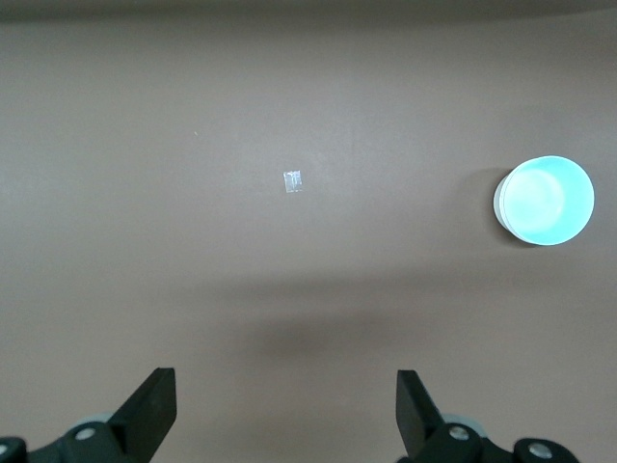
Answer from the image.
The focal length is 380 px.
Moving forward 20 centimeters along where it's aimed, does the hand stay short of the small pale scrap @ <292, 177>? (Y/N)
Y
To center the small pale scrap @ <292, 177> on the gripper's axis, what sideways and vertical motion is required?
1.8 centimeters left; 11.3 centimeters up
